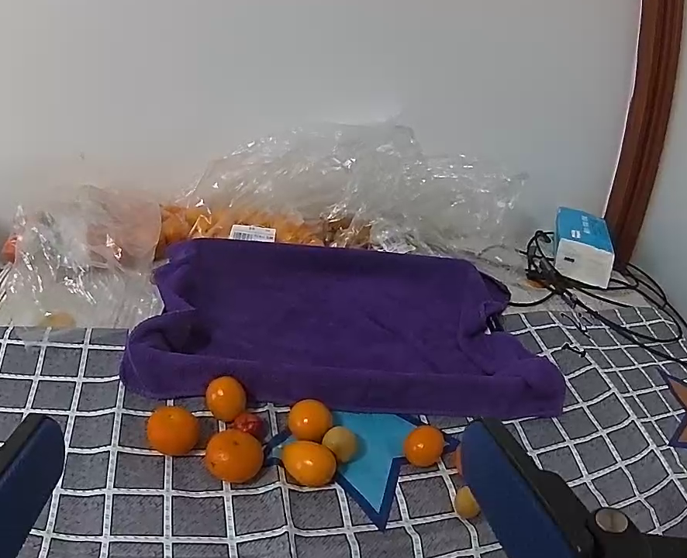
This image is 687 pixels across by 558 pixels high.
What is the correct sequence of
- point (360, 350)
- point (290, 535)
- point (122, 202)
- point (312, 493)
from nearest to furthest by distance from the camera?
point (290, 535) < point (312, 493) < point (360, 350) < point (122, 202)

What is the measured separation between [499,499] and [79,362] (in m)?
0.395

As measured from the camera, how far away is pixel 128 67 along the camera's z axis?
1.731ft

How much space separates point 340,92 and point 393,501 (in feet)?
1.631

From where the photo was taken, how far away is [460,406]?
39.1 cm

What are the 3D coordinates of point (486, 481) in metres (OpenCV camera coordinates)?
(0.034, 0.046, 0.099)

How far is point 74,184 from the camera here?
591 millimetres

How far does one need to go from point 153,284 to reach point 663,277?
769mm

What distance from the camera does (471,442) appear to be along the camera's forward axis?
0.360 feet

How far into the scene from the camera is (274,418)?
0.369 metres

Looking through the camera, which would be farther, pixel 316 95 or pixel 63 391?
pixel 316 95

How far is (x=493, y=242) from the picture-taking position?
0.647 m

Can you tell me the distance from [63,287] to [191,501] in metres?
0.274

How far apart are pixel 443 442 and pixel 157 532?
0.217 m

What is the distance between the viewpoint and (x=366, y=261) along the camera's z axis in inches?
21.53

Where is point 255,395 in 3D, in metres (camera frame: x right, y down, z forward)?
(-0.070, 0.095, 0.374)

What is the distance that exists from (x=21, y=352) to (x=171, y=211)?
0.279 meters

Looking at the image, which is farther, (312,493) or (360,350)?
(360,350)

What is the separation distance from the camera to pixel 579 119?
0.677 metres

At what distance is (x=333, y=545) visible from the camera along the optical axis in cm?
27.7

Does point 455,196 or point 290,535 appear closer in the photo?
point 290,535

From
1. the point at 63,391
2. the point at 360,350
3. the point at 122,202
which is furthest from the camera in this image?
the point at 122,202

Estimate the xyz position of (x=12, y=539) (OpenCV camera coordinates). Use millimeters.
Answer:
(-62, 52, 66)
